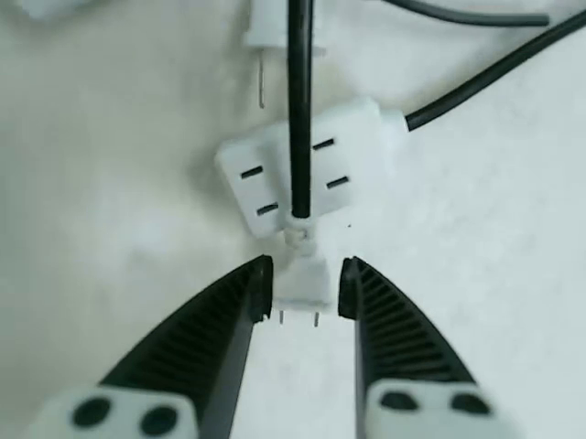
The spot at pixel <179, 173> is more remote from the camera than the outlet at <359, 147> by 2.2cm.
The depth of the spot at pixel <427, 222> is 14.8cm.
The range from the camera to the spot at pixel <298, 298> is 15.4cm.
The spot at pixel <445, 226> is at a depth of 14.9cm.
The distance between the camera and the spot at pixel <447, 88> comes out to 13.2cm.
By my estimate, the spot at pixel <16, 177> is 13.9cm from the camera.
